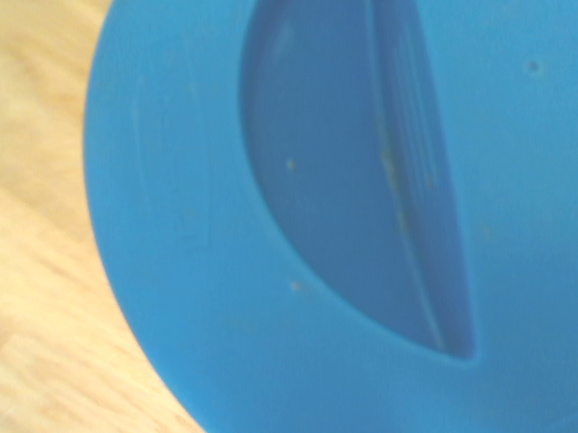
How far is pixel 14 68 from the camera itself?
0.360m

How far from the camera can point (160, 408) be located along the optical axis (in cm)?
38.6

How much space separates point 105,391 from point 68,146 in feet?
0.478

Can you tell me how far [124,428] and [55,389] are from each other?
0.046 m

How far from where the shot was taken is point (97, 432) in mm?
377

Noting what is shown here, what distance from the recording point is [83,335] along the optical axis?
0.373m

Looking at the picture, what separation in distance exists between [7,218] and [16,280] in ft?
0.118

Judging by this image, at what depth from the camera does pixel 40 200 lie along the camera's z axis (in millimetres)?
368

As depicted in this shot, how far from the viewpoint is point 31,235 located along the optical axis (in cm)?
36.8

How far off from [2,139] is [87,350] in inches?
5.12

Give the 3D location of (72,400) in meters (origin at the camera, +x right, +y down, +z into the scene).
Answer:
(-0.127, 0.108, 0.374)

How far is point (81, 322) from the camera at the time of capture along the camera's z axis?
1.225 feet

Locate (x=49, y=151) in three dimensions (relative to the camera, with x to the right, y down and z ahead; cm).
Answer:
(-13.7, -3.8, 36.7)

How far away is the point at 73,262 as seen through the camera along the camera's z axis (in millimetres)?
372

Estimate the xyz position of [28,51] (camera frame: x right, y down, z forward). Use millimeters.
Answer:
(-146, -93, 361)

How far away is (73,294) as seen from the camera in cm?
37.3

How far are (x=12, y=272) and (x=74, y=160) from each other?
0.239 ft

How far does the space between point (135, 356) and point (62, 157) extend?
125mm
